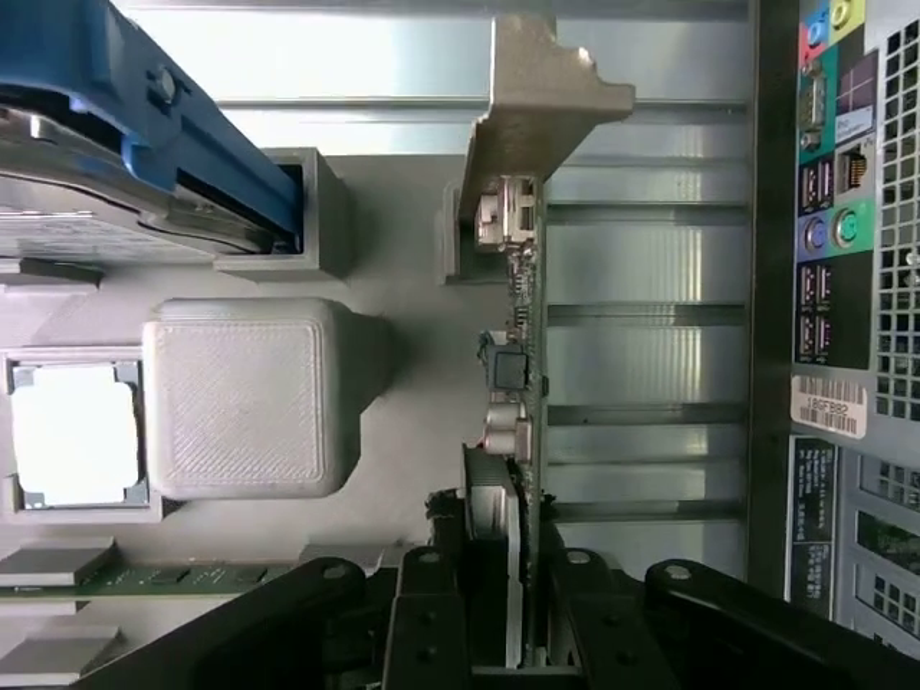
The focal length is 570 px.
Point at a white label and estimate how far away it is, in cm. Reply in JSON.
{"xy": [831, 406], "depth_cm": 18.8}
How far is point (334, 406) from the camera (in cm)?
7.9
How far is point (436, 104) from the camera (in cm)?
21.8
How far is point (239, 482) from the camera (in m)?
0.08
